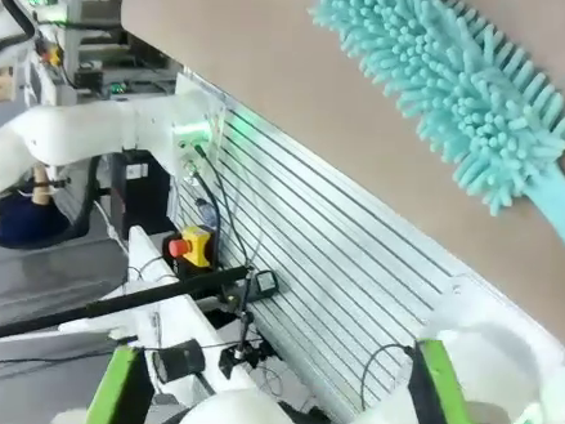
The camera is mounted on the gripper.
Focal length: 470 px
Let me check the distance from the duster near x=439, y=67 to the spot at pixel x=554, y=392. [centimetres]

About 38.9 cm, straight-line.

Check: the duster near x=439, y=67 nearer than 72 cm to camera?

yes

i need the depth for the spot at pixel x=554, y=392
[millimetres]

451 mm or so.

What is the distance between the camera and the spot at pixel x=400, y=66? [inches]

15.4 in from the camera.

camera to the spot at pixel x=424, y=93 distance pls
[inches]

About 15.1 in from the camera.

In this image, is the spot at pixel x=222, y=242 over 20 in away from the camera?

yes

